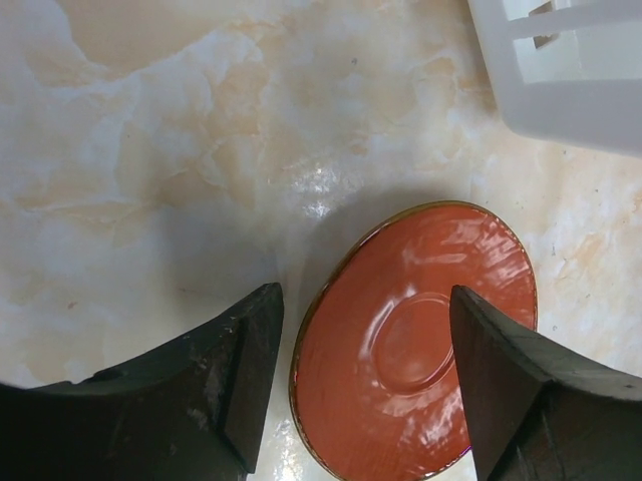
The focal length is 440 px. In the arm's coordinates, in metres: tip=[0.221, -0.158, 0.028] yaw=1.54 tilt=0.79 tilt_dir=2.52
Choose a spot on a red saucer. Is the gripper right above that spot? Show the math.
Red saucer: pixel (374, 380)
Where the gripper would land: (359, 294)
Offset right in the picture ≈ 0.007 m
Offset up in the picture ≈ -0.036 m
Picture right, in the arm's axes = (cos(yaw), sin(yaw)) = (cos(1.54), sin(1.54)) = (0.031, 1.000)
Picture up, in the arm's axes = (-sin(yaw), cos(yaw)) = (-1.000, 0.031)
Move = offset right * picture right + offset up * picture up = 0.007 * (0.031, 1.000) + (-0.036) * (-1.000, 0.031) = (0.036, 0.006) m
New position = tip + move = (0.221, -0.158) + (0.036, 0.006) = (0.257, -0.152) m
Distance to move = sqrt(0.036^2 + 0.006^2) = 0.036 m
Lined up (within 0.02 m)? 0.036 >= 0.02, so no
